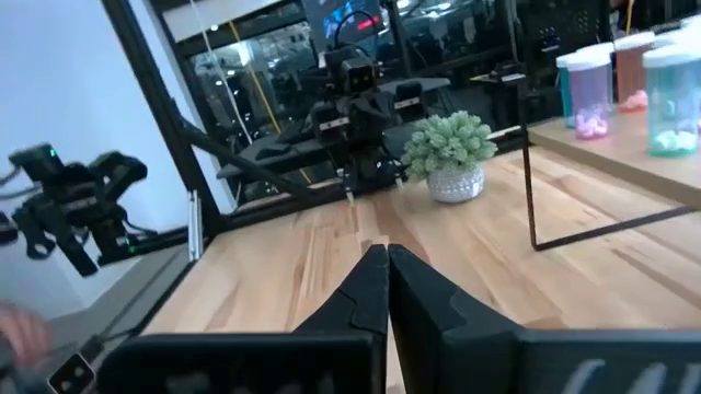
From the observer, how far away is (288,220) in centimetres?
73.5

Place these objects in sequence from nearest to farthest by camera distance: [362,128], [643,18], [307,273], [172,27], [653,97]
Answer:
[653,97] → [307,273] → [362,128] → [643,18] → [172,27]

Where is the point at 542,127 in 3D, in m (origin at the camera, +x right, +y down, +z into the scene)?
(0.180, -0.068, 0.345)

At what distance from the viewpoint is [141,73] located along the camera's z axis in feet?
2.147

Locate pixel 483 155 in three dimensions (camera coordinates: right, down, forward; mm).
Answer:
(191, -63, 542)

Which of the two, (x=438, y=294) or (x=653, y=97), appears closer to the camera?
(x=438, y=294)

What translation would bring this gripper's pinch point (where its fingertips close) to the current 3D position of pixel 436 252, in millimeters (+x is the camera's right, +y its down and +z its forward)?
(92, 53, 358)

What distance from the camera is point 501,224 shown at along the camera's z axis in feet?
1.596

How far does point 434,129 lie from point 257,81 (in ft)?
10.676

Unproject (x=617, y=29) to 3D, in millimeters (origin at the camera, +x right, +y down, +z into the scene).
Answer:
(1568, -1021, 2133)

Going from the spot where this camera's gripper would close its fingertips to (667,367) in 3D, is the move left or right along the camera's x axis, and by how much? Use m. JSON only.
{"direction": "right", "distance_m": 0.021}

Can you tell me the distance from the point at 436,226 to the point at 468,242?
7.5 cm

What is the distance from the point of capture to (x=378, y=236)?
0.553m

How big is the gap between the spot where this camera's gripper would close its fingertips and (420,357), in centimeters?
4.1

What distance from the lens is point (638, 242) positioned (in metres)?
0.375

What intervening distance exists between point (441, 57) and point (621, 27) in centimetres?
170.7

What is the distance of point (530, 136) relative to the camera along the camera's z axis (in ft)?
1.145

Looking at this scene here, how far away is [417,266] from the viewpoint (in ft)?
0.289

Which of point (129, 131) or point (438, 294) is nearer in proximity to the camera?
point (438, 294)

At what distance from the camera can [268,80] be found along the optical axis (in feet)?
11.289

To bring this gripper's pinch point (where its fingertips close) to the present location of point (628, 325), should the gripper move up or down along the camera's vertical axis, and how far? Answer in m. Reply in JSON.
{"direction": "down", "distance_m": 0.085}

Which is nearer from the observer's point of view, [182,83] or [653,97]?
[653,97]

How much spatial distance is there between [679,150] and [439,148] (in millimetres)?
340

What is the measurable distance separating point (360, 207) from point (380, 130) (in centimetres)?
18.6

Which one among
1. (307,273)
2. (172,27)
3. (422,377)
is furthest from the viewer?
(172,27)

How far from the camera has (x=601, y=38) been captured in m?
2.114

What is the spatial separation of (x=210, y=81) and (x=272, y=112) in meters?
0.665
